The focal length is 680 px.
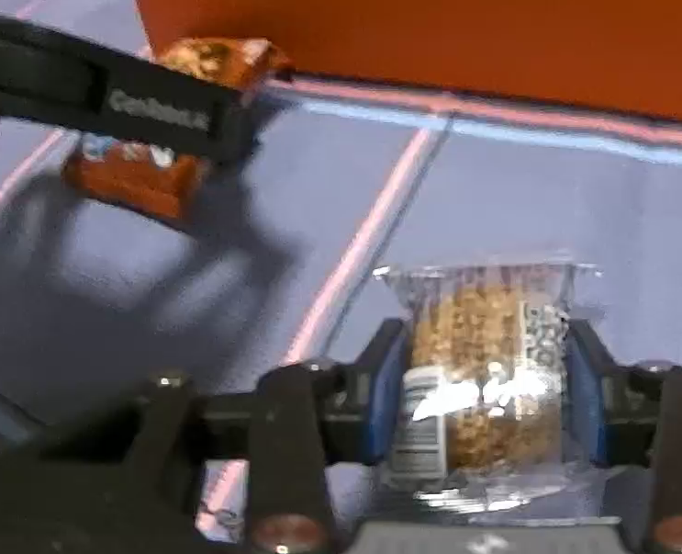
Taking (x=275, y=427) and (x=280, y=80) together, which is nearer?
(x=275, y=427)

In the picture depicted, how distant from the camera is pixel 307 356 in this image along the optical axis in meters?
0.190

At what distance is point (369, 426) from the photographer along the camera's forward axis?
0.101 metres

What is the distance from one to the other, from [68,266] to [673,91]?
0.727 ft

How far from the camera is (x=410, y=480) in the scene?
0.419ft

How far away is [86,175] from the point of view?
243mm

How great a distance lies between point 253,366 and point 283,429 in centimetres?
10.7

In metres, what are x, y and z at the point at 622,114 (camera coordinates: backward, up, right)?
(-0.229, 0.058, 0.102)

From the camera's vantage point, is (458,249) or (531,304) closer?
(531,304)

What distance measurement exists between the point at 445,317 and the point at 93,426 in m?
0.076

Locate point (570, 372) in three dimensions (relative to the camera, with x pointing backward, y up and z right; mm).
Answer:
(-121, -18, 41)

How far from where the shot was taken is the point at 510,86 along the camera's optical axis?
0.239m

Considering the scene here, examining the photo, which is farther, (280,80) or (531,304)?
(280,80)

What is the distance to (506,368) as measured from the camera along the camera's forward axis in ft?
0.420

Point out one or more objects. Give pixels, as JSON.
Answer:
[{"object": "clear-wrapped grain bar", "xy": [486, 366]}]

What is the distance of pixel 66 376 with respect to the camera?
19.9 centimetres

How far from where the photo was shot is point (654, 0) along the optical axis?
0.189 m

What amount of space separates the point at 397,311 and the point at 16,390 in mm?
124
